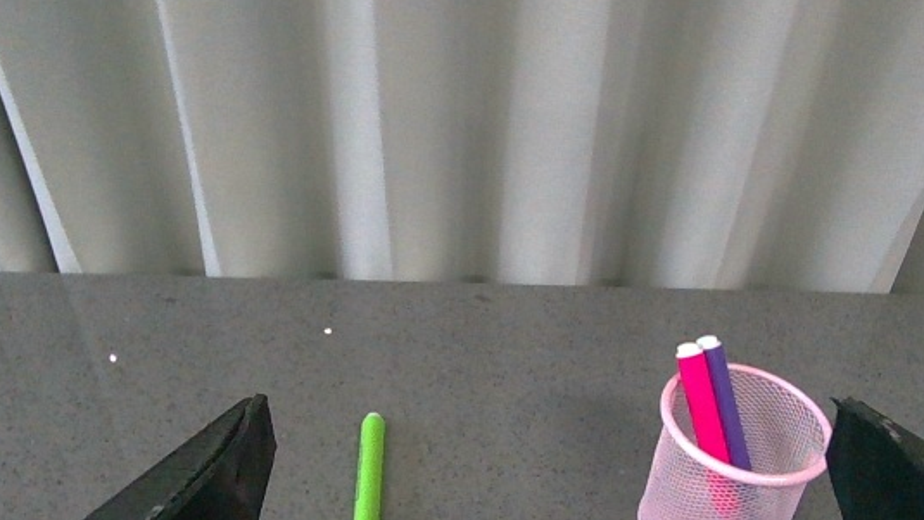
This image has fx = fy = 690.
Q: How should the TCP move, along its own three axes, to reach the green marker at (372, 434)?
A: left 3.3 inches, then down 10.0 inches, then forward 10.9 inches
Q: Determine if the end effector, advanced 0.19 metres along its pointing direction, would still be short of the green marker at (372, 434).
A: yes
